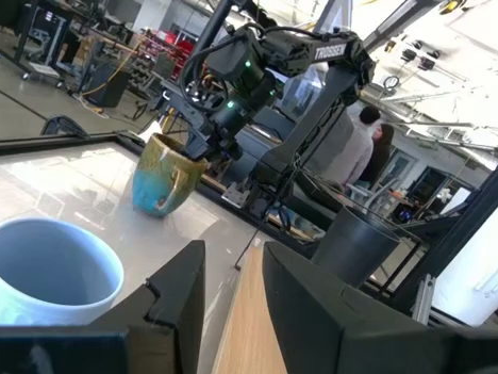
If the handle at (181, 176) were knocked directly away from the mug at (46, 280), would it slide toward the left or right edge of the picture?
Right.

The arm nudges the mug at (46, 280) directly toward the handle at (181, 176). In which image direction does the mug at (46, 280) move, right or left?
Right.

